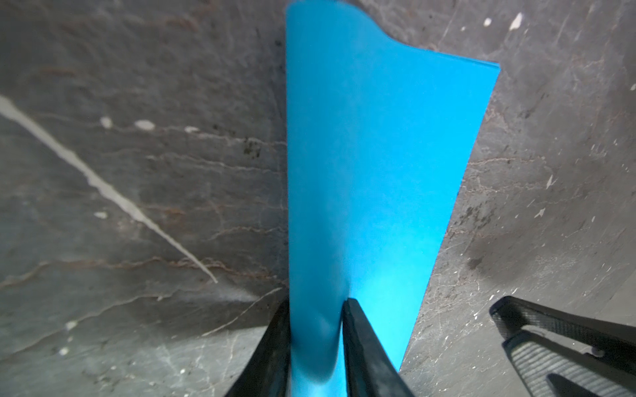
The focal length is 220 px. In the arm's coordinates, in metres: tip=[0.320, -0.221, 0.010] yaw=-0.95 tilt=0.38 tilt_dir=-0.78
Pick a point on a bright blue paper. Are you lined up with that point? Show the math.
Bright blue paper: at (365, 226)
Spot straight below the gripper: (315, 317)
Error right in the image ≈ 0.022 m
Error up in the image ≈ 0.036 m
Image right, in the arm's axes = (cos(yaw), sin(yaw)) = (cos(-0.95), sin(-0.95)) = (0.582, -0.813)
Image up, in the arm's axes = (-sin(yaw), cos(yaw)) = (0.813, 0.582)
Move = error right * image right + error up * image up = 0.022 * (0.582, -0.813) + 0.036 * (0.813, 0.582) = (0.042, 0.003) m
Goal = tip + move = (0.320, -0.221) + (0.042, 0.003) = (0.362, -0.218) m
Length of the move = sqrt(0.042^2 + 0.003^2) = 0.042 m
Lined up (within 0.02 m)? 0.042 >= 0.02, so no
